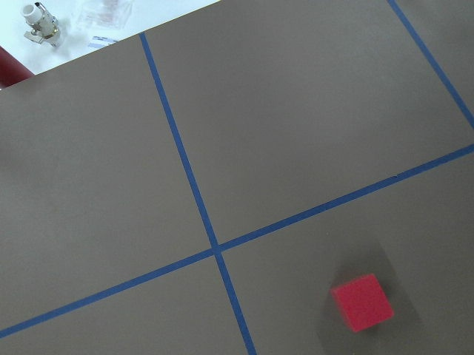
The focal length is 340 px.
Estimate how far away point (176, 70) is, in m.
0.56
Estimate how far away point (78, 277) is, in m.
0.49
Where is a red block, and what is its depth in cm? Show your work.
Pixel: (361, 299)
Opposite edges: (341, 313), (383, 292)
Apparent span = √((383 − 341)² + (313 − 292)²) = 47 px
True span ≈ 5.2 cm
Depth = focal length × true span / apparent span = 340 × 5.2 / 47 = 37.6 cm
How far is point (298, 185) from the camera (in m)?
0.49
